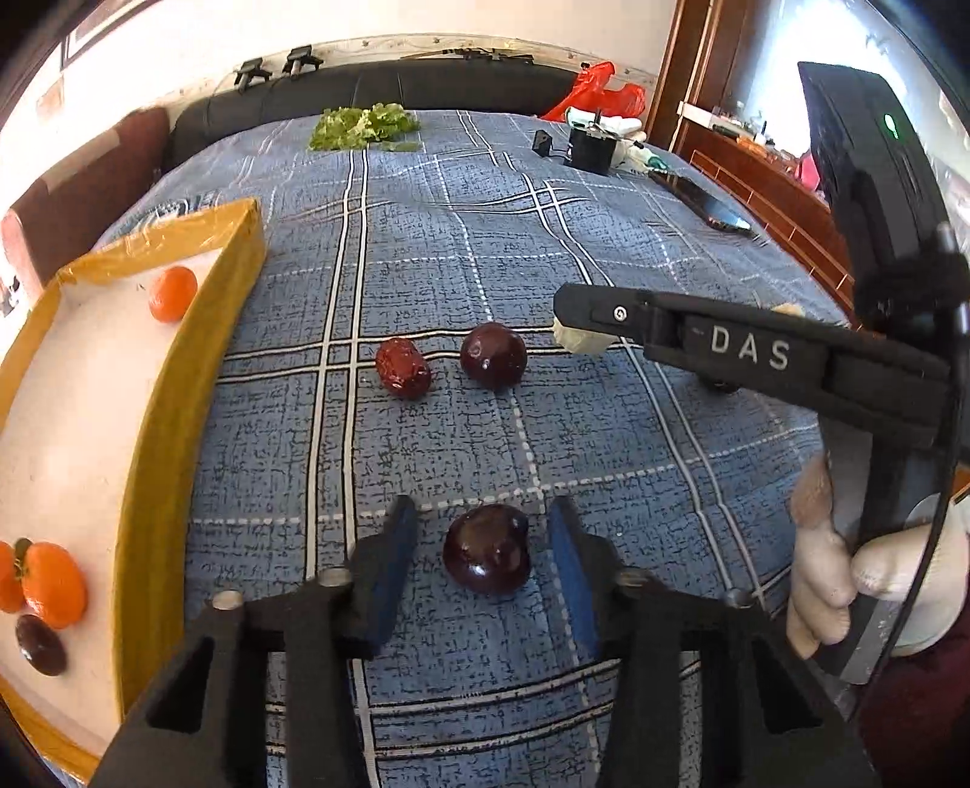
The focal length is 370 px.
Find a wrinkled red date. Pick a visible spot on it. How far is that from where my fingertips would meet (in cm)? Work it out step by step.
Where the fingertips would meet: at (483, 504), depth ≈ 13.1 cm
Wrinkled red date: at (402, 368), depth ≈ 14.6 cm
Ahead = object depth - fingertip depth = 14.6 - 13.1 = 1.5 cm
Right of the fingertips ≈ -3.2 cm
Down from the fingertips ≈ -5.0 cm
Total distance = √(ahead² + right² + down²) = √(1.5² + (-3.2)² + (-5.0)²) = 6.1 cm
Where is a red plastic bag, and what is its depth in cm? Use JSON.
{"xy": [587, 94], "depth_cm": 81.3}
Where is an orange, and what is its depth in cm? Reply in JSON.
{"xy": [173, 291], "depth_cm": 15.0}
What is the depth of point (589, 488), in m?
0.14
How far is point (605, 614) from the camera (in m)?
0.07
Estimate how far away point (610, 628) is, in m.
0.06
